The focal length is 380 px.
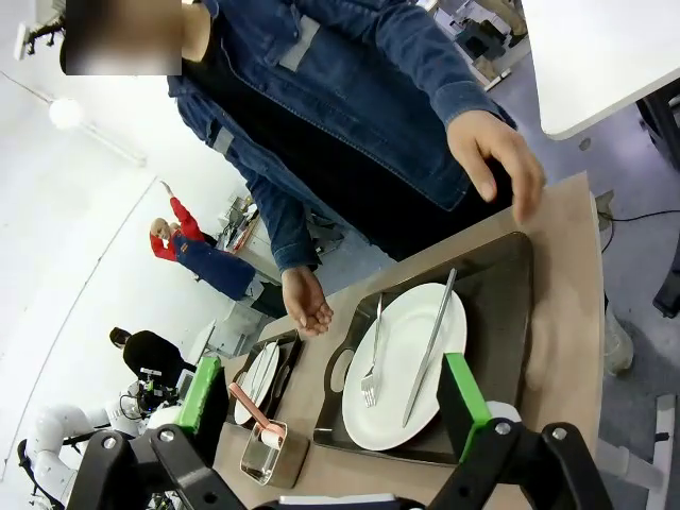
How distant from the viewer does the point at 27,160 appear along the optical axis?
412.1 centimetres

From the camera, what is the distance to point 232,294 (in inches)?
130.49

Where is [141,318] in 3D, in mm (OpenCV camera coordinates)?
(-2786, 779, 4865)

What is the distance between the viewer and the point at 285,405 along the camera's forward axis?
848mm

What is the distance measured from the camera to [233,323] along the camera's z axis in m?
5.06

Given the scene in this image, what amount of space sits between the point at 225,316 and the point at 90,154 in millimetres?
3209

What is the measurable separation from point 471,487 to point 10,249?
6.17m

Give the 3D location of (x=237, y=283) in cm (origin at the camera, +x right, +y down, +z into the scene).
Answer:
(-89.4, 17.8, 324.6)

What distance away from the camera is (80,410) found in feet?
3.09

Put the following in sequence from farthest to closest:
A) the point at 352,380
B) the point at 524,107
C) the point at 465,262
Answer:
the point at 524,107
the point at 352,380
the point at 465,262

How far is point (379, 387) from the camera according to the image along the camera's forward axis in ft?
1.89

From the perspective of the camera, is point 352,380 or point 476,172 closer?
point 476,172

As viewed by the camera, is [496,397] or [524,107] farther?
[524,107]

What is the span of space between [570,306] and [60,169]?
610.0 cm

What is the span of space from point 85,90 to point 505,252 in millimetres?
5664

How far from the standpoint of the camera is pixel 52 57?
3579 millimetres

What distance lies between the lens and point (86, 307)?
446.5cm

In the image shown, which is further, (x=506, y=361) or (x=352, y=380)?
(x=352, y=380)

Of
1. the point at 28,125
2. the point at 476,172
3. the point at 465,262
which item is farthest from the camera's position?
the point at 28,125

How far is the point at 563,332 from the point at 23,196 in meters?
6.16

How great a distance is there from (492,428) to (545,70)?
0.81m

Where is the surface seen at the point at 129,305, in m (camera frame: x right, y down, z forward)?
(-2.977, 0.603, 4.833)

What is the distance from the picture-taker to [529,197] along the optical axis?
13.67 inches
